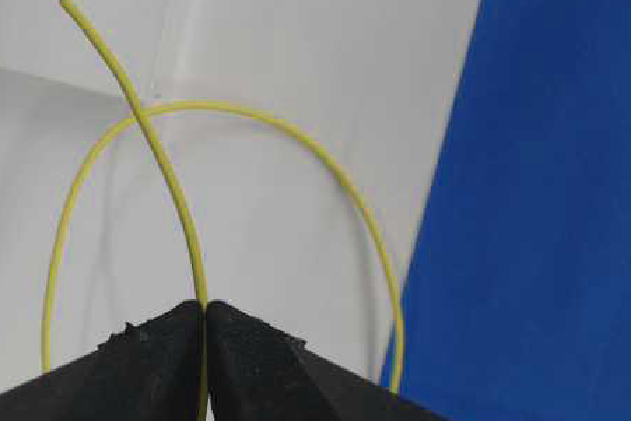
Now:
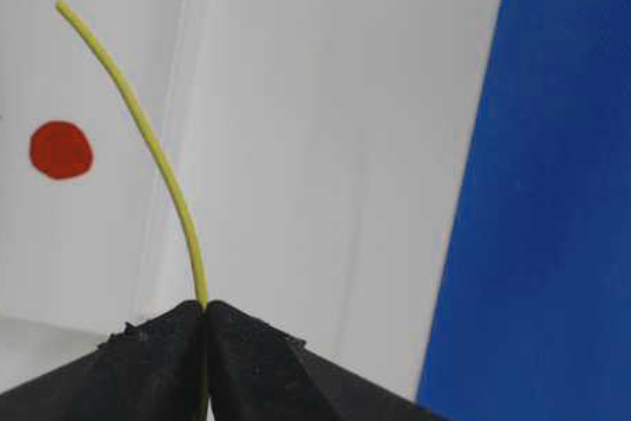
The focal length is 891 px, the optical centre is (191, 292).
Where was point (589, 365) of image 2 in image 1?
[583, 188]
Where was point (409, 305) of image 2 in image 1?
[413, 115]
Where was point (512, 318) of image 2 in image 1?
[512, 136]
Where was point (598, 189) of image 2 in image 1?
[600, 12]
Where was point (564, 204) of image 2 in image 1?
[568, 25]
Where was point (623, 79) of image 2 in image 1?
out of view
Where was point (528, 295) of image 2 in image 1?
[528, 114]
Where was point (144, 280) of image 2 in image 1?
[158, 61]
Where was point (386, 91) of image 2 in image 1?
out of view
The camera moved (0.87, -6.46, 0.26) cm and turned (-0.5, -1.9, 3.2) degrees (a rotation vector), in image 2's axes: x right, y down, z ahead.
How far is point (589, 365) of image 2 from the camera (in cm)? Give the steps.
In image 1: (583, 188)
Lens distortion: small
With the camera's turn undone = (583, 188) rotated by (0.5, 1.9, -3.2) degrees = (612, 156)
Parallax in y = 156 − 365 = -209 px
Pixels from centre = 156 − 292 = -136 px
Depth = (focal length × move down − pixels from centre × move ahead) ÷ parallax = (891 × (-6.46) − (-136) × 0.26) ÷ (-209) = (-5755.86 − (-35.36)) ÷ (-209) = -5720.5 ÷ (-209) = 27.4 cm
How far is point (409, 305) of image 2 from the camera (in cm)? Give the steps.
In image 1: (413, 115)
Lens distortion: small
With the camera's turn undone = (413, 115) rotated by (0.5, 1.9, -3.2) degrees = (434, 92)
Parallax in y = 92 − 305 = -213 px
Pixels from centre = 92 − 292 = -200 px
Depth = (focal length × move down − pixels from centre × move ahead) ÷ parallax = (891 × (-6.46) − (-200) × 0.26) ÷ (-213) = (-5755.86 − (-52)) ÷ (-213) = -5703.86 ÷ (-213) = 26.8 cm
